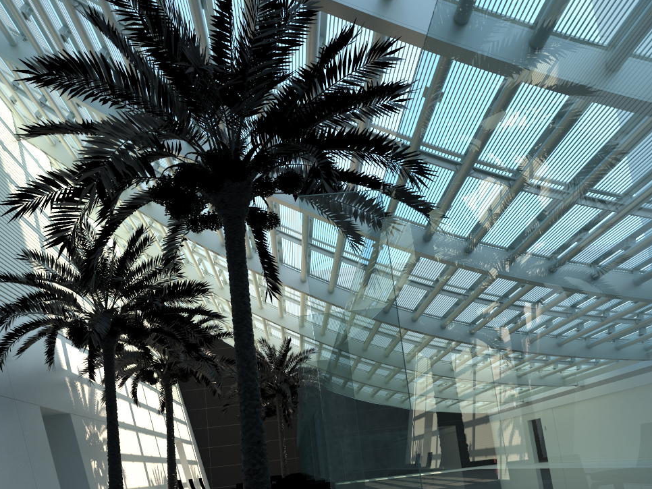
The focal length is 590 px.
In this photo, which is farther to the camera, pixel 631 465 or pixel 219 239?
pixel 219 239

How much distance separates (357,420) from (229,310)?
2611 cm

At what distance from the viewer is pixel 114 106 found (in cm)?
1418

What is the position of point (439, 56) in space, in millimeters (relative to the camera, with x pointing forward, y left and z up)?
(2363, -422, 683)

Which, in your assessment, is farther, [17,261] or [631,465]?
[17,261]

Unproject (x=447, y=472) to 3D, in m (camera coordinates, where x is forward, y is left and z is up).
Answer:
(2.55, -0.55, -1.03)

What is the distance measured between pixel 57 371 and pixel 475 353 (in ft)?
52.4

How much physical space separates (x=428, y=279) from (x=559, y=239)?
1274mm

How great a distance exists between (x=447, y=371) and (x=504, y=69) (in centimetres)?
124

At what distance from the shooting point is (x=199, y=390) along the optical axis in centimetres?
3593

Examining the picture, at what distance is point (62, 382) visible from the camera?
1571 centimetres

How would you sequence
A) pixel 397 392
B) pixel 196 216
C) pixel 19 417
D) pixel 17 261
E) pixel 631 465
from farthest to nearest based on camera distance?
pixel 17 261 → pixel 19 417 → pixel 196 216 → pixel 397 392 → pixel 631 465

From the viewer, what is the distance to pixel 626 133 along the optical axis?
118 cm

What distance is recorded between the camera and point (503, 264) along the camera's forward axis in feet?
5.92

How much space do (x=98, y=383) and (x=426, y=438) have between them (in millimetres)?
18384

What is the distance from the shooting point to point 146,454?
21.8m

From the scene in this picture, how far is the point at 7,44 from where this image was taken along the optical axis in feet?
48.0

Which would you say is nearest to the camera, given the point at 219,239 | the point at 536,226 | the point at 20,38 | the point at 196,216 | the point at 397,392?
the point at 536,226

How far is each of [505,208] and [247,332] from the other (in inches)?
209

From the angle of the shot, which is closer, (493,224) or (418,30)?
(493,224)

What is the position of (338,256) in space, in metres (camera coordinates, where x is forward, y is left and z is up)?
(3.56, -0.07, -0.08)

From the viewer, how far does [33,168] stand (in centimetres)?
2104

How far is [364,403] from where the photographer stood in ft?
10.6
